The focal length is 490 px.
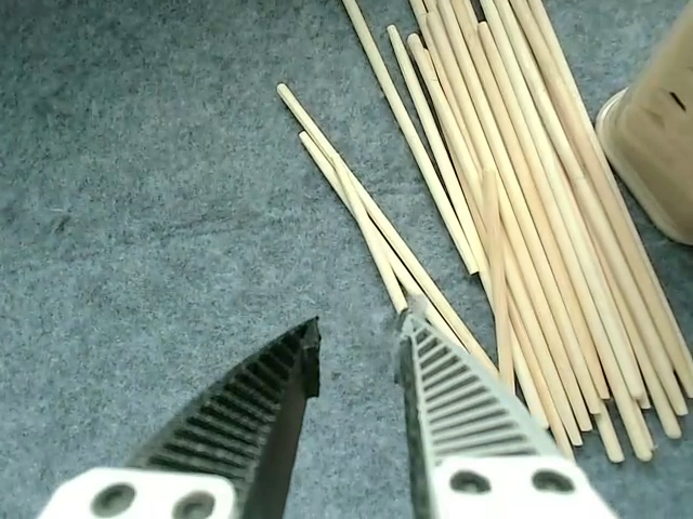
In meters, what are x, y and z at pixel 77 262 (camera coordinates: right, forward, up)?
(-0.147, 0.268, -0.001)

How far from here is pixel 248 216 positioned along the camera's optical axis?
0.807 feet

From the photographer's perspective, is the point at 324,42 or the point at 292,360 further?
the point at 324,42

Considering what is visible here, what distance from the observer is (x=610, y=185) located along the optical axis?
200 millimetres

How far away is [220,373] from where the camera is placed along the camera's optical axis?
0.795 feet

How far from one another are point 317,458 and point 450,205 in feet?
0.43

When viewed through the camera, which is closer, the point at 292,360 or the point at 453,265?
the point at 292,360

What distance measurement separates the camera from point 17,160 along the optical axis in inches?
11.19

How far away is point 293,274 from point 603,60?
168 mm

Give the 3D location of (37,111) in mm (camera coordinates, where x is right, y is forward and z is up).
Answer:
(-180, 284, 86)

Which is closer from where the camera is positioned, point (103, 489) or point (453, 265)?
point (103, 489)

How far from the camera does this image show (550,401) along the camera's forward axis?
201 mm

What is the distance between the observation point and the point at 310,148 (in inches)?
9.34

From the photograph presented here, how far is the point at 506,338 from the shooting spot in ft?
0.66

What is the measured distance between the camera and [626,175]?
20.1 centimetres

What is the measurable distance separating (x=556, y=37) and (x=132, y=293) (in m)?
0.24

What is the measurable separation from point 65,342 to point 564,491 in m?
0.27

